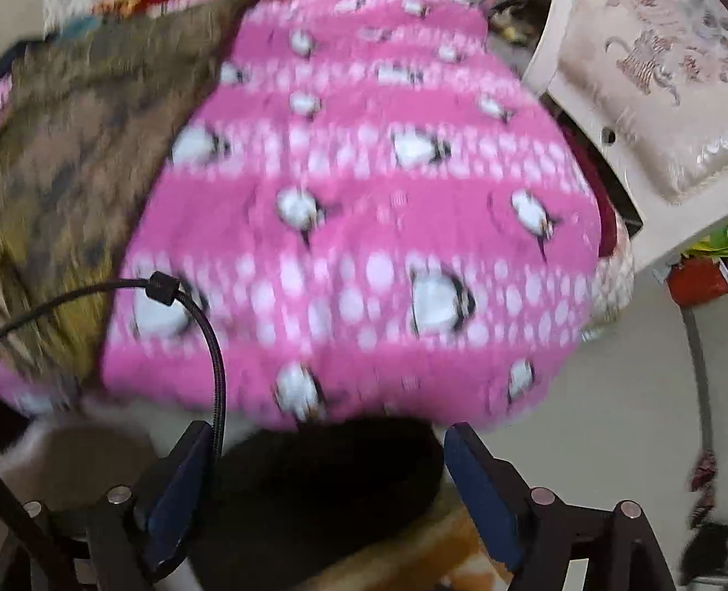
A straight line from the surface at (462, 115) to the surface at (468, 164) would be 7.2 centimeters long.
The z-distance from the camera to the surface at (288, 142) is 26.8 centimeters.
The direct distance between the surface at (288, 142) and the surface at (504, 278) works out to 20.8 centimeters.
